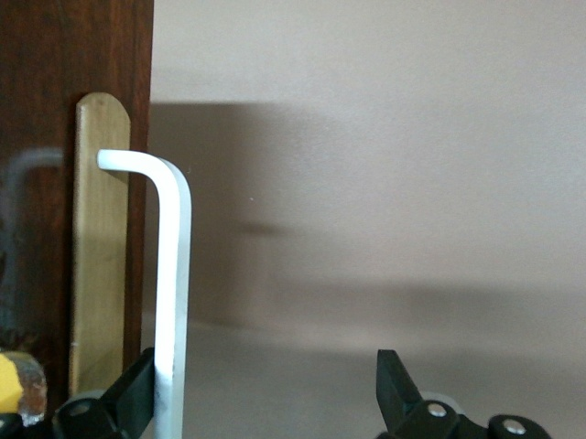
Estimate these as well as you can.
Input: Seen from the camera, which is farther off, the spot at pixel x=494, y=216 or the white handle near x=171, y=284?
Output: the spot at pixel x=494, y=216
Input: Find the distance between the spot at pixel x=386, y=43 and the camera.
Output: 250 mm
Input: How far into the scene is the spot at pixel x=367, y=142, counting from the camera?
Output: 255 mm
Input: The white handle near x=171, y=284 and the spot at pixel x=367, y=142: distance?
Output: 180 mm
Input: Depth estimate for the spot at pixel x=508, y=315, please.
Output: 246 mm
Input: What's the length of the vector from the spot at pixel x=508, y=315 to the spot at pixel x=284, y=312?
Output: 160 mm
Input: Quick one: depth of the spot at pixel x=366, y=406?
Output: 266 mm
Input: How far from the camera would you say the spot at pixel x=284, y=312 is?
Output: 272 mm
